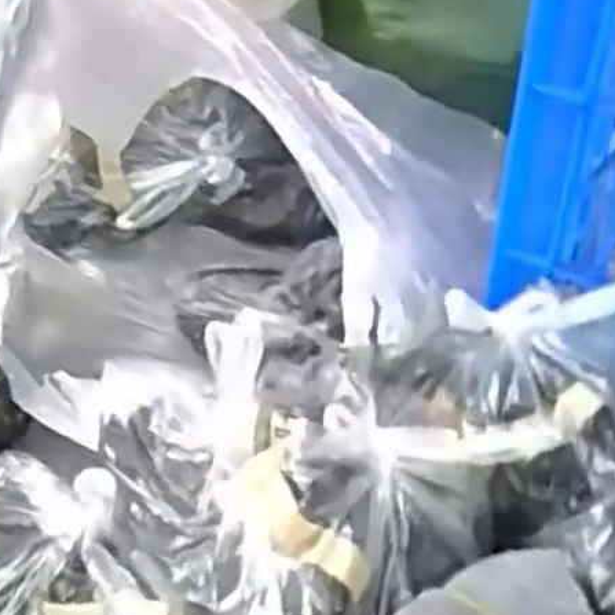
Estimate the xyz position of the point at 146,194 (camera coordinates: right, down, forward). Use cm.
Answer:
(-13.8, -9.6, 86.6)

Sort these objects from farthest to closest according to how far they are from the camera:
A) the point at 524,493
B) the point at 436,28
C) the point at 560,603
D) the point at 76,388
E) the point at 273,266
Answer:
the point at 436,28 > the point at 273,266 > the point at 76,388 > the point at 524,493 > the point at 560,603

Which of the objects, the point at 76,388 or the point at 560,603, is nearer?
the point at 560,603

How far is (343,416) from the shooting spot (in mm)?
612

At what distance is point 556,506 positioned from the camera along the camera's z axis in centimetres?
61.7

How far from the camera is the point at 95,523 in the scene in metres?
0.600

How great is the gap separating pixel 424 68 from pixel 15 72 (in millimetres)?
421

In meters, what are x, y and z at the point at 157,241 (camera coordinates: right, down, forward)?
(-0.132, -0.058, 0.893)

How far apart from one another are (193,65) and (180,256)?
255 mm

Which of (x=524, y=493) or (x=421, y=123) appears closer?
(x=524, y=493)

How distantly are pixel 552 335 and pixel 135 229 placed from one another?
0.377 m

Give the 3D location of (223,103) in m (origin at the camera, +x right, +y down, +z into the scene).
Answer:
(-0.070, -0.172, 0.851)

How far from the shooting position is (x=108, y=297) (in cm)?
84.2

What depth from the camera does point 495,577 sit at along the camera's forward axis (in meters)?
0.570

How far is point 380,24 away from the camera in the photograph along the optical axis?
1.020m

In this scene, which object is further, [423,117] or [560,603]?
[423,117]

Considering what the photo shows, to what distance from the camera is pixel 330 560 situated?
57.5 centimetres

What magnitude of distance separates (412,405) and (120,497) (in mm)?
195

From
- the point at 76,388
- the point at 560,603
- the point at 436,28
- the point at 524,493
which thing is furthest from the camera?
the point at 436,28

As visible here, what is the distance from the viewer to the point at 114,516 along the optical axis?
0.601 metres

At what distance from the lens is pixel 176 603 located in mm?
580

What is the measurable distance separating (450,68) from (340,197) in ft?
1.448

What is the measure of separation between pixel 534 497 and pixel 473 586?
0.258 ft
